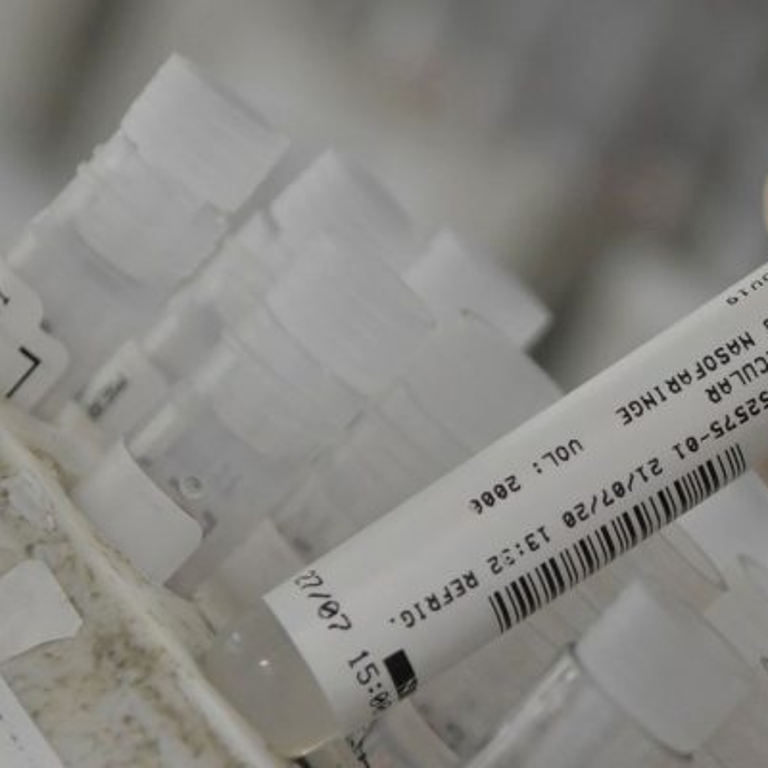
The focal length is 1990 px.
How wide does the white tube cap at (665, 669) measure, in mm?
The white tube cap at (665, 669): about 13 mm.
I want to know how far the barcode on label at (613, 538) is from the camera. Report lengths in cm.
Maybe 16.5 cm.
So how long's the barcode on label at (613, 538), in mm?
close to 24 mm
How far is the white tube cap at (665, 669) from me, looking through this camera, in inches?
About 6.5 in from the camera.
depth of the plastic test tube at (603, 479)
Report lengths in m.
I'd estimate 0.163 m.
